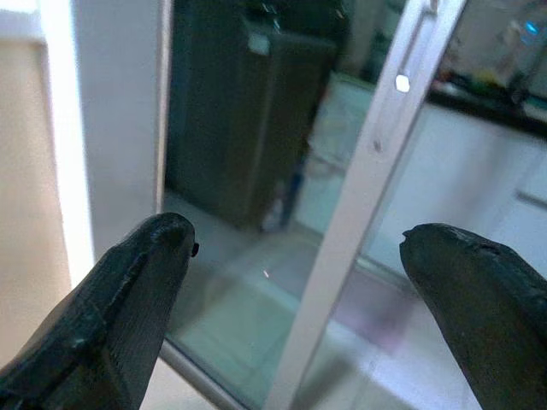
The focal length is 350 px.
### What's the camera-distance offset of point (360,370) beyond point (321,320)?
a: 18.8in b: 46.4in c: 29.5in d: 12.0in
a

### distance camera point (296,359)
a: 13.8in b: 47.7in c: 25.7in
c

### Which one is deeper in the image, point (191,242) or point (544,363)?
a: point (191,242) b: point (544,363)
a

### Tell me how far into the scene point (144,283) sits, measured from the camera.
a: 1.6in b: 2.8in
b

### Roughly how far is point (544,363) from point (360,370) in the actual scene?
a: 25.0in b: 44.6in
b

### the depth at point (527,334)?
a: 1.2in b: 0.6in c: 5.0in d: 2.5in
d

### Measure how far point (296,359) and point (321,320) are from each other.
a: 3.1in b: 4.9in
b

